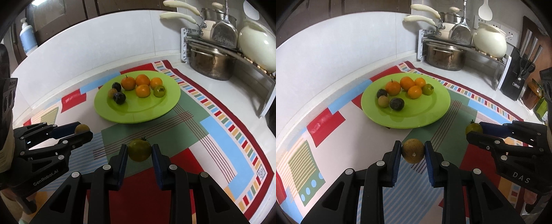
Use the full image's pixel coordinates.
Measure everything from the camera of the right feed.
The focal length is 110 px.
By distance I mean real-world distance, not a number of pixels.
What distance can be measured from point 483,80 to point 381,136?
19.20 inches

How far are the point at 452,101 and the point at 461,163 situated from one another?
0.547ft

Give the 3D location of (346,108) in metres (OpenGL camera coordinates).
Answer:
(-0.176, 0.022, -0.241)

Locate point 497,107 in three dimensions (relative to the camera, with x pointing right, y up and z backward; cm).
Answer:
(28.2, 3.1, -26.8)

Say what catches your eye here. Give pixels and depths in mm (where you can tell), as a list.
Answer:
- black knife block (517,81)
- cream ceramic pot (489,41)
- round lime-green plate (424,118): 206 mm
- steel pot (444,58): 380 mm
- metal rack (498,62)
- brownish-yellow round fruit (412,151): 106 mm

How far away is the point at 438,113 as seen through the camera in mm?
215

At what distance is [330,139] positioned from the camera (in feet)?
0.585

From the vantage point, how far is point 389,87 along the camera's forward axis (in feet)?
0.822

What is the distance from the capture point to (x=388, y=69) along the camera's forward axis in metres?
0.351

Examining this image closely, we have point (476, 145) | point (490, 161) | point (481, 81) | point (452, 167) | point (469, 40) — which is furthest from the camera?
point (481, 81)

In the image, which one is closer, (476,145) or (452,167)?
(452,167)

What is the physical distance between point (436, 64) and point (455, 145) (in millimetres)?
374

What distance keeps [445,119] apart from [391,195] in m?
0.184

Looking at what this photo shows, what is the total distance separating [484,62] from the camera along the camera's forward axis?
43.9 centimetres

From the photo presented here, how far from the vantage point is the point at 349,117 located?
221 millimetres

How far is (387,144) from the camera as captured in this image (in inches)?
7.22

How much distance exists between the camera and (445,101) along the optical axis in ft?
0.797

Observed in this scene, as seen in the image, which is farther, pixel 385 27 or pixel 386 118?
pixel 385 27
